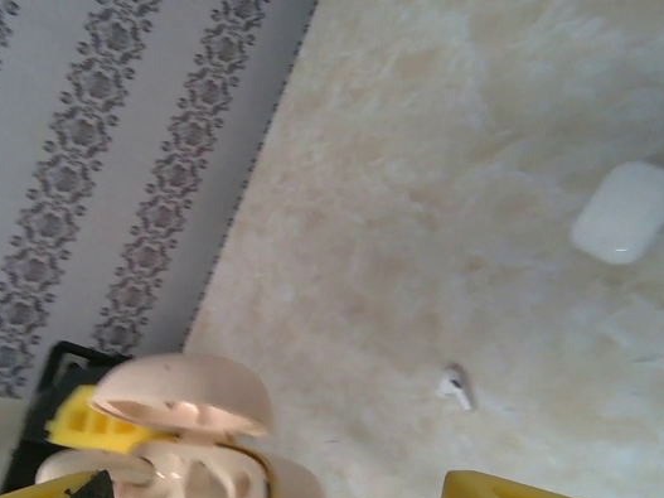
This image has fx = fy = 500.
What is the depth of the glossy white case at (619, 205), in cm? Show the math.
True span ≈ 4.2 cm
Opposite edges: (597, 190), (658, 233)
Span in pixels = √((658 − 597)² + (233 − 190)²) = 75 px
Depth = focal length × true span ÷ span in pixels = 500 × 4.2 ÷ 75 = 28.0 cm
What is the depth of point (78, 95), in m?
0.585
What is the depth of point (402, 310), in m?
0.420
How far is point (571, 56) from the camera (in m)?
0.357
